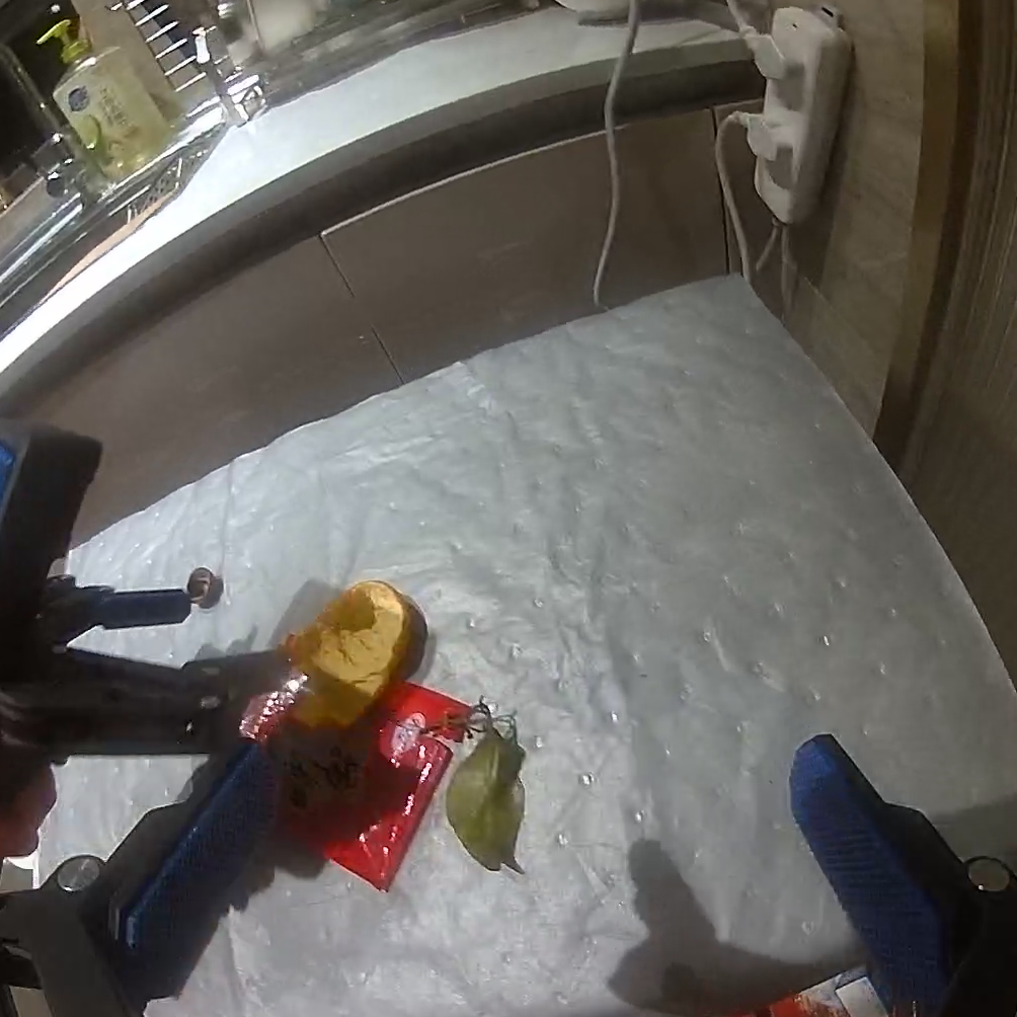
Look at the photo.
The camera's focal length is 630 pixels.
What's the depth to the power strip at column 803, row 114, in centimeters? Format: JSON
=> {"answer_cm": 28.3}
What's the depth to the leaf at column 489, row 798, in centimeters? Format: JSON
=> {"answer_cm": 25.0}
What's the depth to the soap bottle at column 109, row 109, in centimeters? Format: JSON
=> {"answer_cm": 52.5}
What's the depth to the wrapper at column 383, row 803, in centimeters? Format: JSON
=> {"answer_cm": 26.3}
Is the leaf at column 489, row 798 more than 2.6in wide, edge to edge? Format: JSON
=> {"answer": false}
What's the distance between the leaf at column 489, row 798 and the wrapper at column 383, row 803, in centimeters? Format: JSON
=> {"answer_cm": 5.2}
